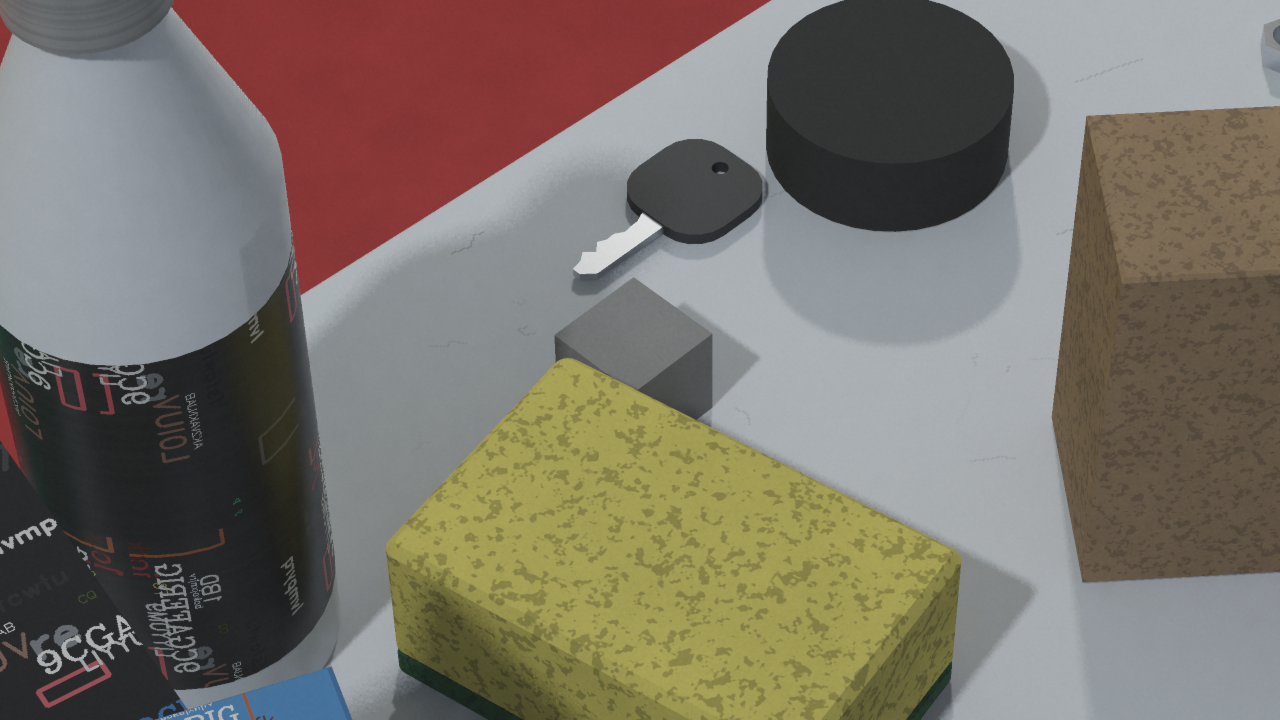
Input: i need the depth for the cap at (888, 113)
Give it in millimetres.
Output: roughly 759 millimeters
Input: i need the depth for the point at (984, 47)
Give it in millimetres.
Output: roughly 774 millimeters
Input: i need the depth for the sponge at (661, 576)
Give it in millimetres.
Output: roughly 646 millimeters
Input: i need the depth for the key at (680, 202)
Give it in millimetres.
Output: roughly 768 millimeters
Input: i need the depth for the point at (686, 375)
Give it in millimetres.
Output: roughly 713 millimeters
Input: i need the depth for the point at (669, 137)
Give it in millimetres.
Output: roughly 787 millimeters
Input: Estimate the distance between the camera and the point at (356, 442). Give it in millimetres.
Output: roughly 724 millimeters
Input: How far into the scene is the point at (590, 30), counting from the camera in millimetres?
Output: roughly 1875 millimeters
